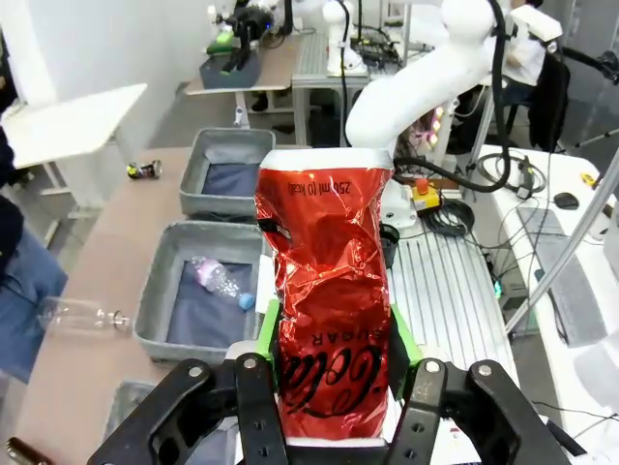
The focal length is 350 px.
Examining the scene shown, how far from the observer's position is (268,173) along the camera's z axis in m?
0.121

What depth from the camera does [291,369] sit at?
0.399ft

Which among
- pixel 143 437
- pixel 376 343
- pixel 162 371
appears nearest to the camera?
pixel 143 437

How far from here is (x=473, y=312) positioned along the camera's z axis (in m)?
0.653

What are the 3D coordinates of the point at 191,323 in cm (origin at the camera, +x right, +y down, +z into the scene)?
(-23.7, 13.7, 62.1)

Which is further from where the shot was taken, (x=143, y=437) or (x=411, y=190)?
(x=411, y=190)

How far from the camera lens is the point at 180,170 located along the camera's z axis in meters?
0.865

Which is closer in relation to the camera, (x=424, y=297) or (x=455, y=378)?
(x=455, y=378)

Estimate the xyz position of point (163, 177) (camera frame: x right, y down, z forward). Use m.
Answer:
(-0.400, -0.190, 0.843)

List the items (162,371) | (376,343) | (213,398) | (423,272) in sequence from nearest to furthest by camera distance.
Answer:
1. (213,398)
2. (376,343)
3. (162,371)
4. (423,272)

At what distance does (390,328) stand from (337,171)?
0.061 meters

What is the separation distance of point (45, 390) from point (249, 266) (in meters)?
0.501

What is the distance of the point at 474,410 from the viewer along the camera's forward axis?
0.095m

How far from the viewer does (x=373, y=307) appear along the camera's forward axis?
0.123 m

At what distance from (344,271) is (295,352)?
3.4 centimetres

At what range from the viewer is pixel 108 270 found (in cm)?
66.6

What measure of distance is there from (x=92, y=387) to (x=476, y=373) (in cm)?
65.8

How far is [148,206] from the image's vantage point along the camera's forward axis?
779 millimetres

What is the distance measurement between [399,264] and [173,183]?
59.1cm

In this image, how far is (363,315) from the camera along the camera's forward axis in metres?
0.122

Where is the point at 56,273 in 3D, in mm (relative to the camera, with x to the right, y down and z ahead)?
(-603, 54, 653)

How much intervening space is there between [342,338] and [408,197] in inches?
28.62

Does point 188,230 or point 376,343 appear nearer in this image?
point 376,343
